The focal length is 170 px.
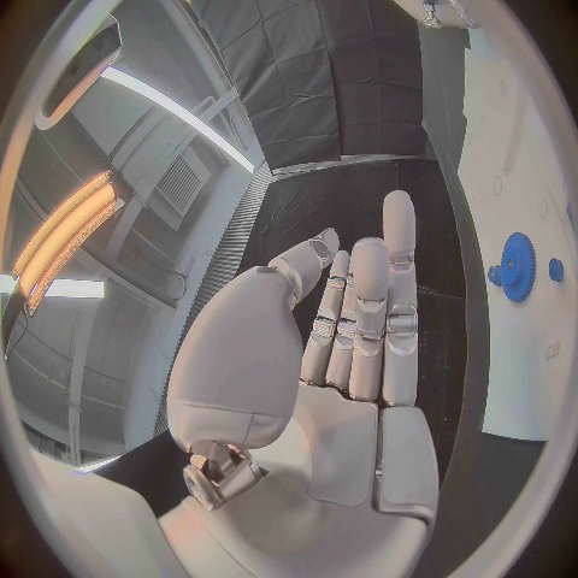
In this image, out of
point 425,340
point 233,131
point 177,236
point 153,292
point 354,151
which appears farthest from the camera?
point 233,131

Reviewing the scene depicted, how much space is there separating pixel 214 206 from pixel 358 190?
1.60m

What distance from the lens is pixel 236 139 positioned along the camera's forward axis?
6.606 feet

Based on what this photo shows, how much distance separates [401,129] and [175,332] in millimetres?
2295

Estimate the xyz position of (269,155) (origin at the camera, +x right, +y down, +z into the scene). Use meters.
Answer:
(-0.198, -0.940, 1.229)

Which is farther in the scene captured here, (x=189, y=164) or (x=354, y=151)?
(x=189, y=164)

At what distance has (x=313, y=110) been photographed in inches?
34.74

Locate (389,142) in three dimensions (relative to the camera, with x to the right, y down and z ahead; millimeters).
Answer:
(734, -891, 901)

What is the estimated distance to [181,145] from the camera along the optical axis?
113.6cm

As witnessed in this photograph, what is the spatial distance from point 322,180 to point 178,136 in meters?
1.36

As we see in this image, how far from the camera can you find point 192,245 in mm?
1634

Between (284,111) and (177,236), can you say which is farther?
(177,236)

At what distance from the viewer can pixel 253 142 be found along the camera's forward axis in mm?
2088

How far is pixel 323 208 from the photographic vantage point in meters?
0.99

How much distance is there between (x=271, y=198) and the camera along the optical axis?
126.2 centimetres

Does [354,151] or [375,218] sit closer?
[375,218]

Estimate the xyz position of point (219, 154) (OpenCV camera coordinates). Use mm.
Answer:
(-980, -1480, 1797)

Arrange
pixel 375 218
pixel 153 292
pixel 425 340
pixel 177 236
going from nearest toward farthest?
pixel 425 340
pixel 375 218
pixel 153 292
pixel 177 236

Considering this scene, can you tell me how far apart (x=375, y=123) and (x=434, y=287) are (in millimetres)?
985

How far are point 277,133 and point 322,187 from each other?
52.5cm

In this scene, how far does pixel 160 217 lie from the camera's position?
1374 millimetres

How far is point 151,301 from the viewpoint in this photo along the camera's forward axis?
1.23 metres

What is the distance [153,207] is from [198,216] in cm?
55.3
